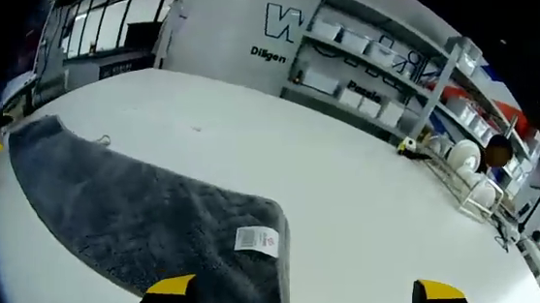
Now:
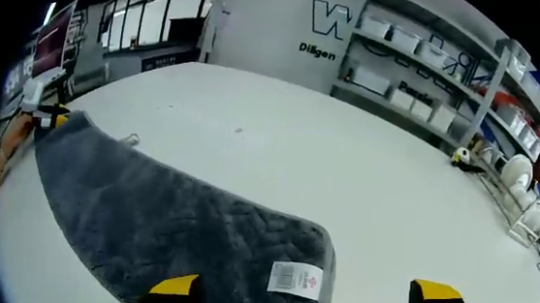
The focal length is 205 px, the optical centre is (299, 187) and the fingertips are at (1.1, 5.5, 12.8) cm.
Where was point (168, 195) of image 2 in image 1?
[142, 183]
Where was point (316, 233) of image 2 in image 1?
[269, 205]
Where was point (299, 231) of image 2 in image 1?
[255, 204]
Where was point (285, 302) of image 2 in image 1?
[250, 260]
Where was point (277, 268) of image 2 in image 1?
[241, 232]
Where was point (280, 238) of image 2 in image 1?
[240, 211]
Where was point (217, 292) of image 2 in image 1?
[191, 253]
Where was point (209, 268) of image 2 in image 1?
[183, 234]
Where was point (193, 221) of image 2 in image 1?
[166, 202]
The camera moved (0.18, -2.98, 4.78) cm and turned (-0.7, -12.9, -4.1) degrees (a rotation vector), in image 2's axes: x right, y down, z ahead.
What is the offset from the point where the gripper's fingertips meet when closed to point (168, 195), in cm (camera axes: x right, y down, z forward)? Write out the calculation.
Match in image 1: (142, 183)
Lens distortion: too large to triangulate
Depth ≈ 20.4 cm
Right of the camera ≈ -15.3 cm
Down from the camera ≈ 0.9 cm
Offset = (right, down, depth) - fingertips = (-15.3, 0.9, 20.4) - (1.1, 5.5, 12.8) = (-16.4, -4.6, 7.6) cm
Between the fingers? no
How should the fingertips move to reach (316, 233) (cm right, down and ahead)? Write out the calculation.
Match in image 1: (269, 205)
Lens distortion: small
Without the rotation = (269, 205) rotated by (0.7, 12.9, 4.1) degrees = (314, 202)
Parallax in y = 202 - 233 = -31 px
Pixels from centre = 202 - 187 = 15 px
Depth = (focal length × move down - pixels from centre × move ahead) / parallax = (205 × (-2.98) - 15 × 4.78) / (-31) = (-610.9 - 71.7) / (-31) = -682.6 / (-31) = 22.0 cm
Right of the camera ≈ 1.9 cm
Down from the camera ≈ 5.1 cm
Offset = (right, down, depth) - fingertips = (1.9, 5.1, 22.0) - (1.1, 5.5, 12.8) = (0.8, -0.4, 9.2) cm
Between the fingers? no
